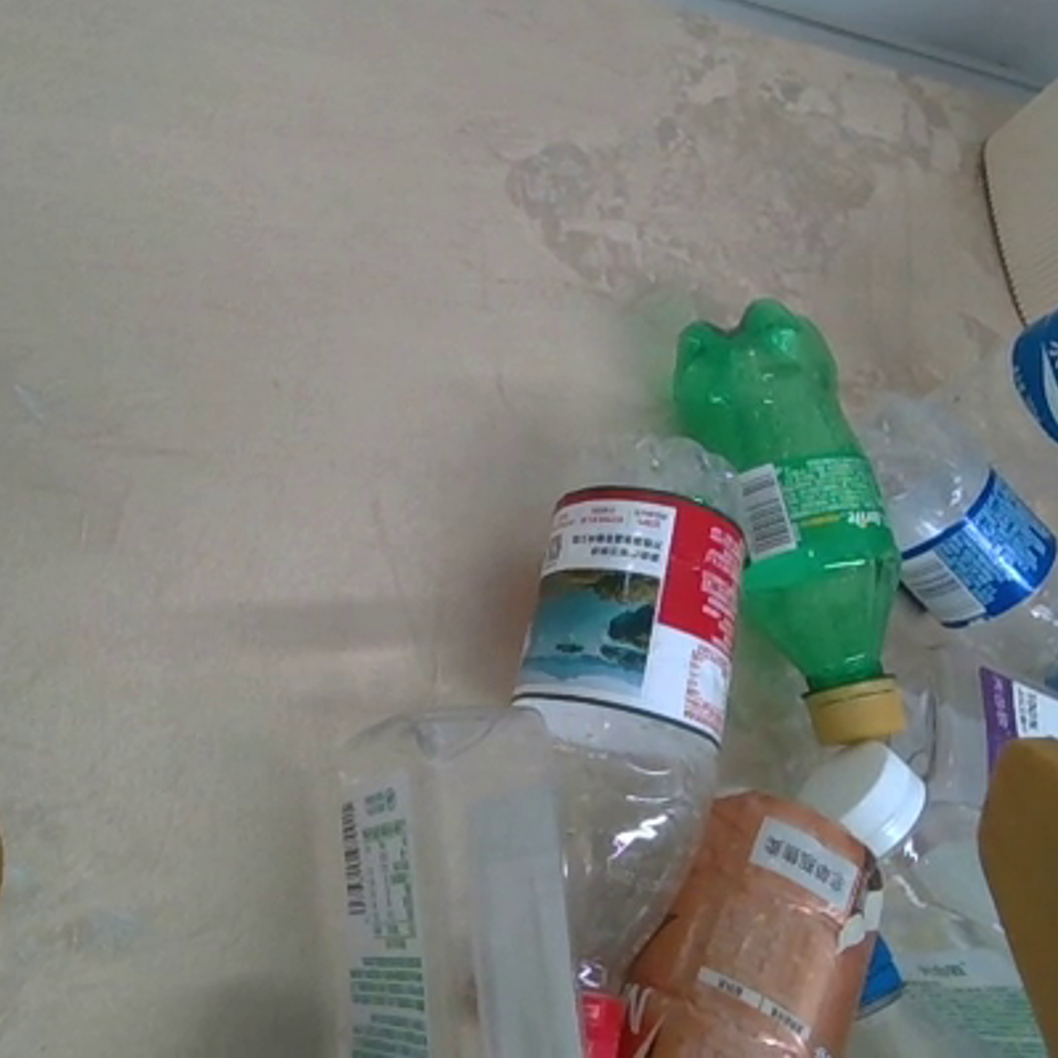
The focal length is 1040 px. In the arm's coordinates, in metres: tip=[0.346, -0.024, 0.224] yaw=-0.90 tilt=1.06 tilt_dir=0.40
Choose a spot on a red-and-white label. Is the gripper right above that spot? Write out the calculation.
Red-and-white label: at (635, 619)
Where the gripper would land: (114, 944)
Gap right in the image ≈ 0.118 m
Gap up in the image ≈ 0.083 m
Image right, in the arm's axes = (cos(yaw), sin(yaw)) = (cos(-0.90), sin(-0.90)) = (0.622, -0.783)
Image up, in the arm's axes = (-sin(yaw), cos(yaw)) = (0.783, 0.622)
Move = gap right × image right + gap up × image up = 0.118 × (0.622, -0.783) + 0.083 × (0.783, 0.622) = (0.138, -0.041) m
Goal = tip + move = (0.346, -0.024) + (0.138, -0.041) = (0.484, -0.065) m
Length of the move = √(0.138² + (-0.041)²) = 0.144 m
Lined up (within 0.02 m)? 0.144 ≥ 0.02, so no
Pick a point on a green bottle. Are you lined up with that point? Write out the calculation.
Green bottle: at (754, 383)
Where the gripper would land: (114, 944)
Gap right in the image ≈ 0.185 m
Gap up in the image ≈ 0.186 m
Image right, in the arm's axes = (cos(yaw), sin(yaw)) = (cos(-0.90), sin(-0.90)) = (0.622, -0.783)
Image up, in the arm's axes = (-sin(yaw), cos(yaw)) = (0.783, 0.622)
Move = gap right × image right + gap up × image up = 0.185 × (0.622, -0.783) + 0.186 × (0.783, 0.622) = (0.261, -0.029) m
Goal = tip + move = (0.346, -0.024) + (0.261, -0.029) = (0.607, -0.053) m
Length of the move = √(0.261² + (-0.029)²) = 0.263 m
Lined up (within 0.02 m)? 0.263 ≥ 0.02, so no
